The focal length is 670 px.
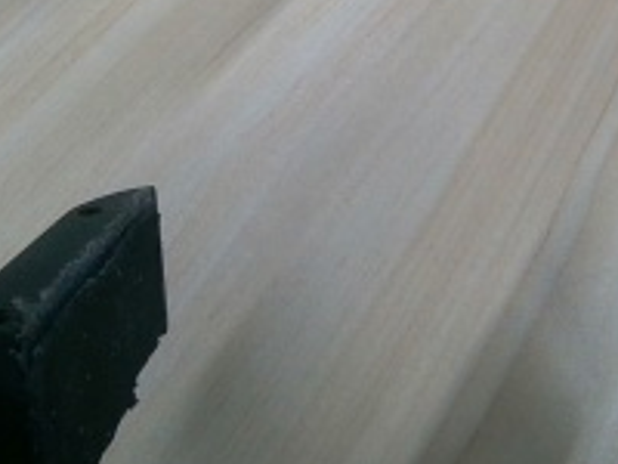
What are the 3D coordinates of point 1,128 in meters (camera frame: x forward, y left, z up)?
(0.144, 0.063, 0.022)

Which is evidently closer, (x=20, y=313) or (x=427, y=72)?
(x=20, y=313)

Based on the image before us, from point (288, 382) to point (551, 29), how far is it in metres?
0.10

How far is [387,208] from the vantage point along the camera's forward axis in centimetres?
13.6

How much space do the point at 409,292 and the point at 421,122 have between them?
0.126 ft

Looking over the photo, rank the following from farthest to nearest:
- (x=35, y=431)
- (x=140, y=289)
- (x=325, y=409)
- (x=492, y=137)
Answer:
(x=492, y=137), (x=325, y=409), (x=140, y=289), (x=35, y=431)

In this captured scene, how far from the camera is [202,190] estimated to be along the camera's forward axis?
138 millimetres

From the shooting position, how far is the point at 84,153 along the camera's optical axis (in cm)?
14.1

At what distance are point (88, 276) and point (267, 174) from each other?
2.66 inches

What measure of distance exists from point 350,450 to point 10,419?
0.218ft

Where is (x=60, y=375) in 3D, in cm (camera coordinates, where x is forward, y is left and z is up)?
(7.0, 2.4, -1.4)

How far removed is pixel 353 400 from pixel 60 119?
84 mm

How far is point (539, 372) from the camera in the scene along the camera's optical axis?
4.84 inches

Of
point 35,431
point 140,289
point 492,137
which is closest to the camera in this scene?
point 35,431

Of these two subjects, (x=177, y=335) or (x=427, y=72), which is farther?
(x=427, y=72)

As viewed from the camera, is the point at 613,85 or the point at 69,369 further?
the point at 613,85

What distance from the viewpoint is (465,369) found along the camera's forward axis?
4.86 inches

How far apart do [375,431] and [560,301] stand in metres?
0.04

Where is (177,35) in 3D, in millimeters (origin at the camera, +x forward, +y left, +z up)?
(152, 29, 45)

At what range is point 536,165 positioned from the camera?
139 millimetres

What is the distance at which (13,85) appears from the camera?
0.484 ft

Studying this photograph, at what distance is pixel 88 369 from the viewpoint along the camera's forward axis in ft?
0.25

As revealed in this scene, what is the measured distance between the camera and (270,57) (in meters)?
0.15
